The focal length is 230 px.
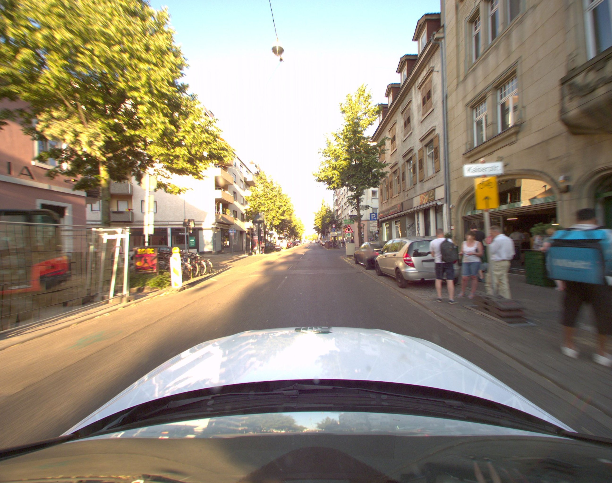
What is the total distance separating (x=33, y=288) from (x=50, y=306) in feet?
2.87

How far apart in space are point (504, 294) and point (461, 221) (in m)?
7.38

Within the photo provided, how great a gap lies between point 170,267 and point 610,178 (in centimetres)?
1441

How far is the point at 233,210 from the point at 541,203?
112 ft

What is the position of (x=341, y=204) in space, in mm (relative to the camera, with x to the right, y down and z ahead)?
(7555, -8653, 55841)

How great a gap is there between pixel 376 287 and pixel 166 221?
27.1 meters

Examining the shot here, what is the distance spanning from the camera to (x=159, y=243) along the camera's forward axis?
32.5 meters

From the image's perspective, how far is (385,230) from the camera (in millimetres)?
23201

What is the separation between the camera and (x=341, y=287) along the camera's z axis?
758 cm

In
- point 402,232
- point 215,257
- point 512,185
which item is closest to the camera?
point 512,185

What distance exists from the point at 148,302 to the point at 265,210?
28523mm

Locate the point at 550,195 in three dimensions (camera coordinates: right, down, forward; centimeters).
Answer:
(764, -141, 728)

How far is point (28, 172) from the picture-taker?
9943 mm

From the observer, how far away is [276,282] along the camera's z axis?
8578 millimetres

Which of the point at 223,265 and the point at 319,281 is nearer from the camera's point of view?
the point at 319,281

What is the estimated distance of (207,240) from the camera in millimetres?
28479

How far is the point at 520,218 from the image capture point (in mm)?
11597

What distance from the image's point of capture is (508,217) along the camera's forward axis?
11.4m

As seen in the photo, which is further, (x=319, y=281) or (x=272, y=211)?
(x=272, y=211)

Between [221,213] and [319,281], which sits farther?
[221,213]

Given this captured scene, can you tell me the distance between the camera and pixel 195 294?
7083 mm

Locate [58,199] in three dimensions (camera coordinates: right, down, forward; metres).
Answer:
(-12.19, -1.96, 11.08)

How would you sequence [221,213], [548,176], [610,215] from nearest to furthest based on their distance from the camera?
[610,215] < [548,176] < [221,213]
